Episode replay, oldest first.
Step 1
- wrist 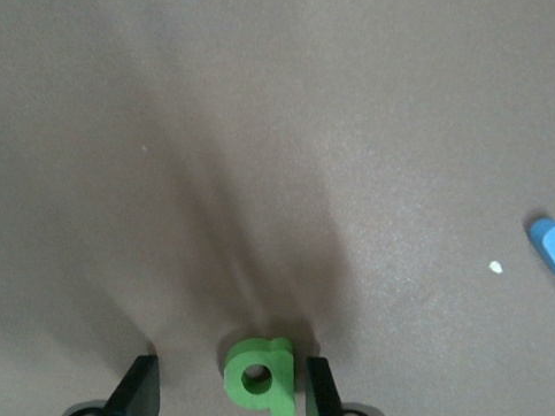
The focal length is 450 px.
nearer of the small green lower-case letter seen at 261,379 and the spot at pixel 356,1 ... the spot at pixel 356,1
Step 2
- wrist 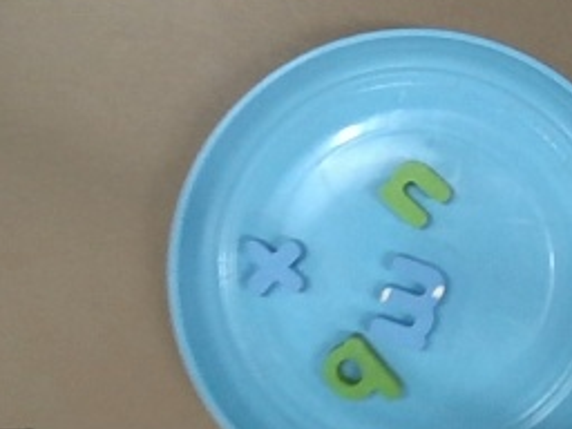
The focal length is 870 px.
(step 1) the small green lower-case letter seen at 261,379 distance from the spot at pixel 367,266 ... 0.054 metres
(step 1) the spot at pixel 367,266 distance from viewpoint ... 0.147 metres
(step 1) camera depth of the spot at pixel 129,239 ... 0.140 metres
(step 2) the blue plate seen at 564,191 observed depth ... 0.352 metres
